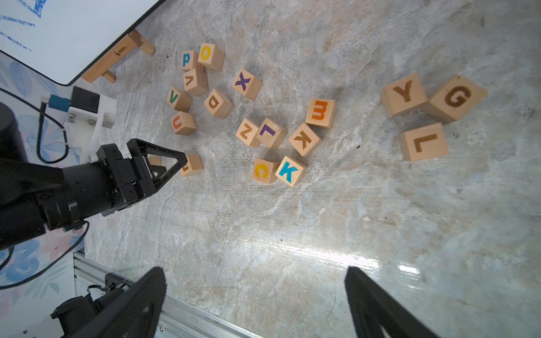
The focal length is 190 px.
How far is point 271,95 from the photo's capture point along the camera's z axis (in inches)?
11.55

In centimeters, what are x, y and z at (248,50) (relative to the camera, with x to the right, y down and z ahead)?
(-1.7, -17.9, 30.8)

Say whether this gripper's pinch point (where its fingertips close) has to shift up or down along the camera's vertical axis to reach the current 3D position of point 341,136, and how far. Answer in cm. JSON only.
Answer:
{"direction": "up", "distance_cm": 9.0}

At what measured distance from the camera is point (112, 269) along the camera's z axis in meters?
0.522

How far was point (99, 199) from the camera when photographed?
214 millimetres

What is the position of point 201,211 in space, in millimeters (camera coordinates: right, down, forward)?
(-112, 78, 367)

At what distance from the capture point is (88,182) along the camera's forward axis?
0.682 ft

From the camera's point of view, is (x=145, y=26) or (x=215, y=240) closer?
(x=215, y=240)

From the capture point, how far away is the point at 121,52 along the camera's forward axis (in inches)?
14.94

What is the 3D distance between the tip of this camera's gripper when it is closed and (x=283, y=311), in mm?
261

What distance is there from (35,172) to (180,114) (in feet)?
0.661

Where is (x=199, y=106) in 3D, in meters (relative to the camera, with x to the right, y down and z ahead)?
(-0.112, -0.110, 0.359)

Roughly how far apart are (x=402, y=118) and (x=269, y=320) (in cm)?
33.5

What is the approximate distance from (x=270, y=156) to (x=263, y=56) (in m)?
0.147

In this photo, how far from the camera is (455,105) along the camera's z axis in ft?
0.585

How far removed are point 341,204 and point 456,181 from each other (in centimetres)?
11.7

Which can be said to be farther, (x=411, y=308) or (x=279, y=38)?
(x=279, y=38)

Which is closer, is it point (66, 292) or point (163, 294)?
point (163, 294)

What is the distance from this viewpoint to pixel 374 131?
9.21 inches

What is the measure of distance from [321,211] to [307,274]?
0.091 metres

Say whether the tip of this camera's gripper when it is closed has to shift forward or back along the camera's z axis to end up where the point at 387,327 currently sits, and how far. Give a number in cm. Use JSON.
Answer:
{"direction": "back", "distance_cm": 2.9}

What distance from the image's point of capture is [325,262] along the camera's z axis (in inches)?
10.49

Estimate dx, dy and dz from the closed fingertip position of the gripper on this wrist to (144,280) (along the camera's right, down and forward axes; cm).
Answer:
(-5.0, -0.5, -1.3)

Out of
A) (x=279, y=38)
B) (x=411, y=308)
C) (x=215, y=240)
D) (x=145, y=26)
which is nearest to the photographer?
(x=411, y=308)

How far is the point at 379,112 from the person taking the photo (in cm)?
23.1

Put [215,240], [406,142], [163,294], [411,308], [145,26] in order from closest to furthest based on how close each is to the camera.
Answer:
[163,294], [406,142], [411,308], [215,240], [145,26]

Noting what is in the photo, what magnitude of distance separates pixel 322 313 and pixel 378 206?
0.538 feet
